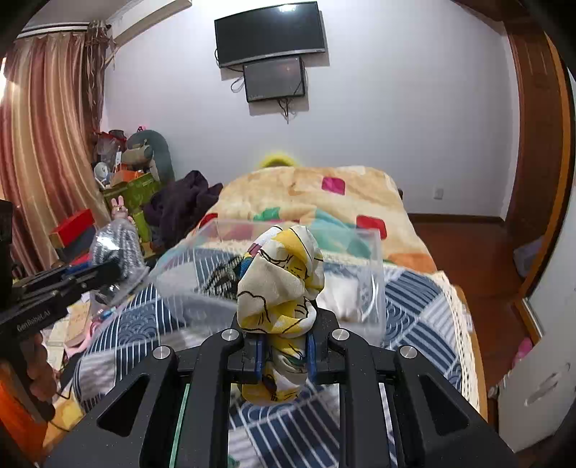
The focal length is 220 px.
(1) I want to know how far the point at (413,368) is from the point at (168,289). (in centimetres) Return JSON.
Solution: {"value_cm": 23.2}
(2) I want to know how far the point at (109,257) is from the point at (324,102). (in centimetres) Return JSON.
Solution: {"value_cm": 150.1}
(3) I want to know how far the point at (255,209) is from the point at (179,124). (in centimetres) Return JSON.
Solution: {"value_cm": 131.2}
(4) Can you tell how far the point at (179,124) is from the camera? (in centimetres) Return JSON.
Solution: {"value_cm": 145.5}
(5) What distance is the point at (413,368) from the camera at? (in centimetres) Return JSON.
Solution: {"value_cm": 5.4}
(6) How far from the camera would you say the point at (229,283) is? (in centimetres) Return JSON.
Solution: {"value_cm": 26.5}
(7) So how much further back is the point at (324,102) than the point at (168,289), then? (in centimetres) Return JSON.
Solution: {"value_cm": 103.7}
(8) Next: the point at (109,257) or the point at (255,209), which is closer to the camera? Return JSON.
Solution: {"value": "point at (109,257)"}
